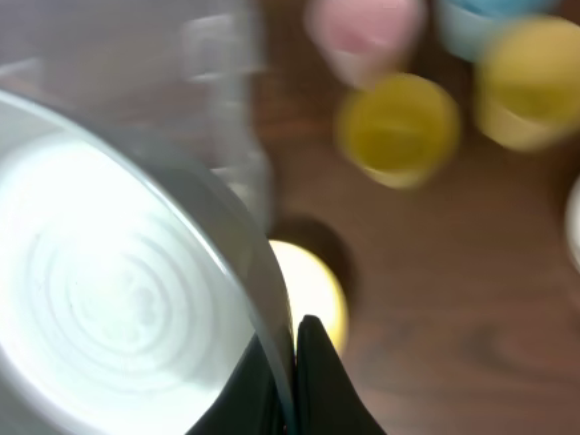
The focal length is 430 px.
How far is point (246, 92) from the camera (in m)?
0.433
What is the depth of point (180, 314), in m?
0.117
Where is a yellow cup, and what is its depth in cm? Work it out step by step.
Pixel: (398, 120)
Edges: (363, 92), (438, 166)
Size in the image = sqrt((438 - 363)^2 + (166 - 92)^2) = 105 px
True size ≈ 7.6 cm
Depth = focal length * true size / size in the image = 430 * 7.6 / 105 = 31.1 cm
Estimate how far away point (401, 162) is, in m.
0.322
